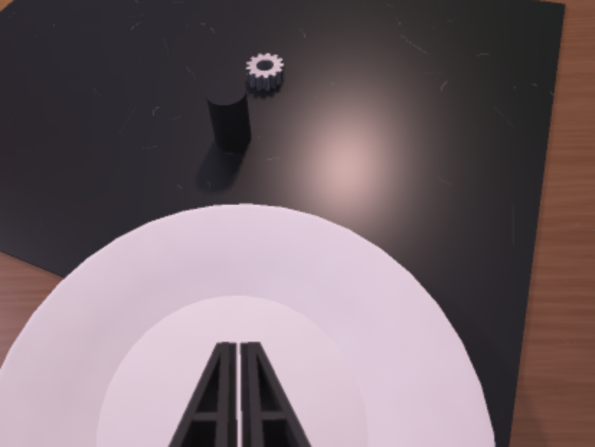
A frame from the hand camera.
**Question:** How far are the surface at <179, 225> and the surface at <473, 266> from each other? Answer in a sentence.
**Answer:** Going straight from the surface at <179, 225> to the surface at <473, 266> covers 6 inches.

**Question:** Tell me the distance between the gear at pixel <265, 72> and the cylinder at pixel <229, 114>. Answer in a sentence.
**Answer:** The direct distance between the gear at pixel <265, 72> and the cylinder at pixel <229, 114> works out to 3 inches.

**Question:** Depth to the plate at pixel <153, 345>, please. Answer in a sentence.
**Answer:** From where the picture was taken, the plate at pixel <153, 345> is about 10 inches away.

**Question:** What's the spatial distance between the plate at pixel <153, 345> and the surface at <296, 279>? Answer in a sentence.
**Answer:** As the crow flies, the plate at pixel <153, 345> to the surface at <296, 279> is 3 inches.

**Question:** What's the range from the camera to the cylinder at pixel <229, 114>? Answer in a sentence.
**Answer:** The camera sees the cylinder at pixel <229, 114> at a depth of 12 inches.

